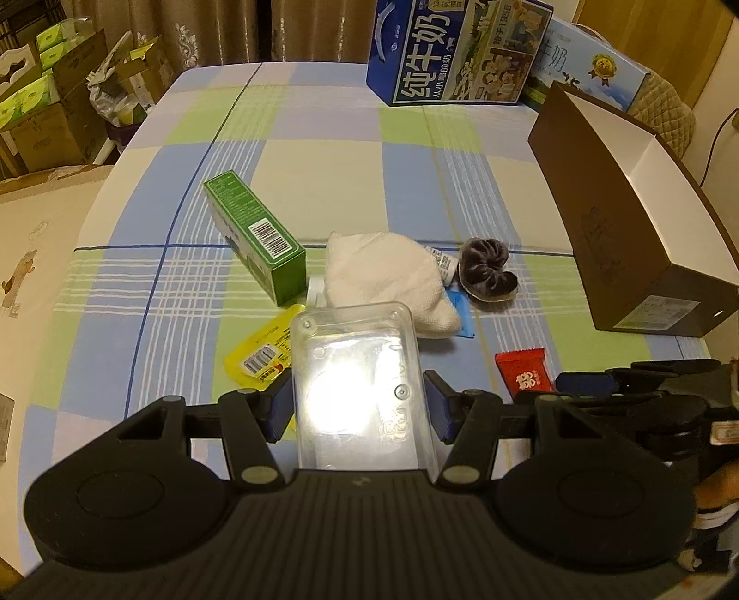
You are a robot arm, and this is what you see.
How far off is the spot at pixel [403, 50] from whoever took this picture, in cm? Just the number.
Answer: 38.9
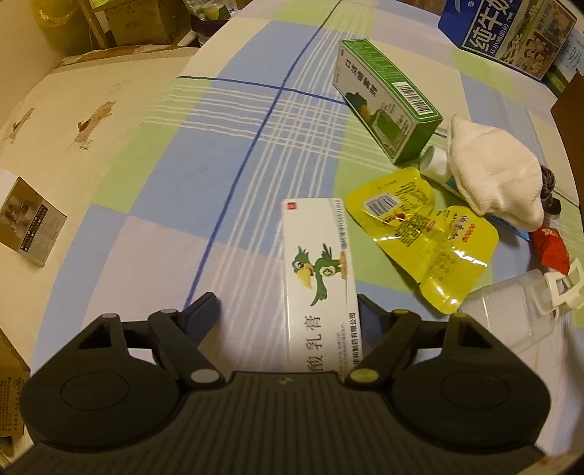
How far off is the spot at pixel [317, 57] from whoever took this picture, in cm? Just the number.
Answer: 27.9
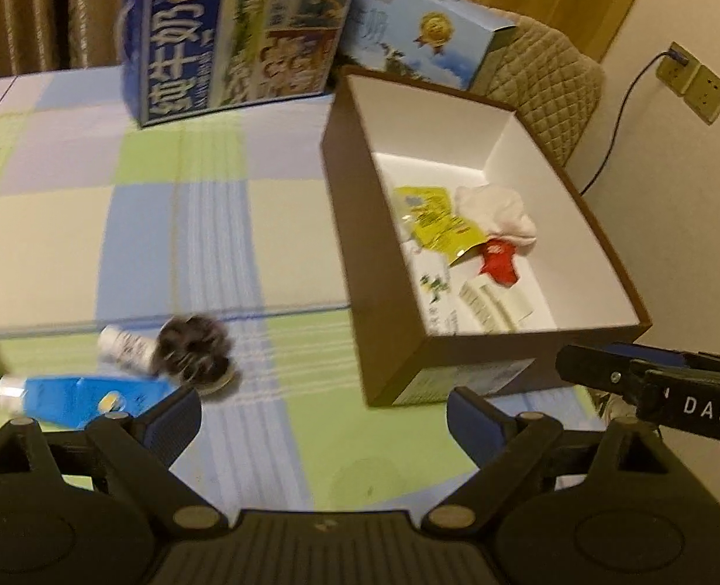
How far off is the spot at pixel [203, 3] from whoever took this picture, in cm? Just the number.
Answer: 37.7
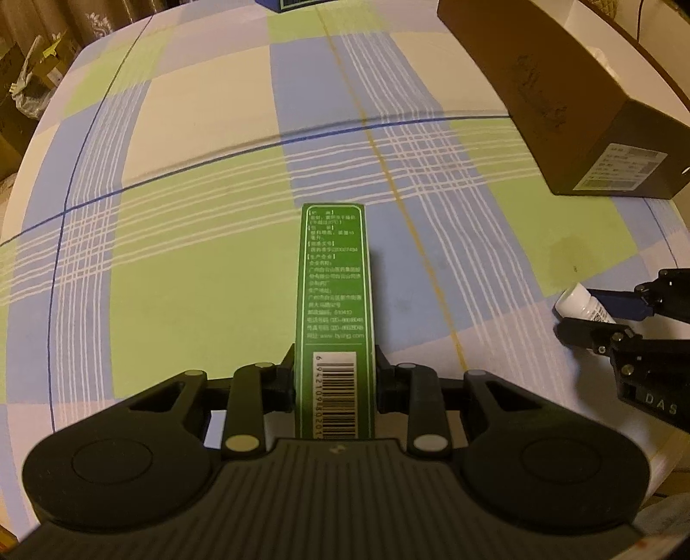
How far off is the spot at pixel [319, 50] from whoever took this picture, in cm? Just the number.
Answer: 29.5
